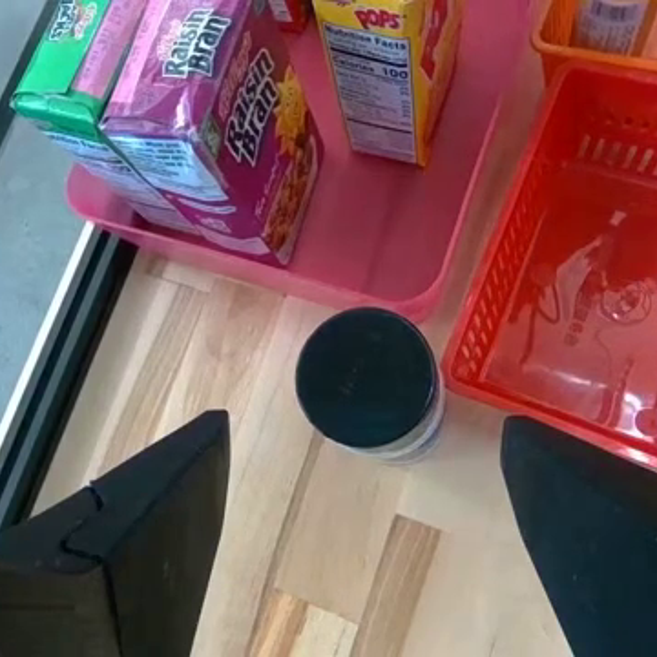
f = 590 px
[INFO] claw tip to the green carton at 72,83 distance (cm): 18.6
[INFO] claw tip to the pink bran box at 221,119 distance (cm): 15.2
[INFO] claw tip to the black-lidded jar at 367,382 distance (cm): 7.3
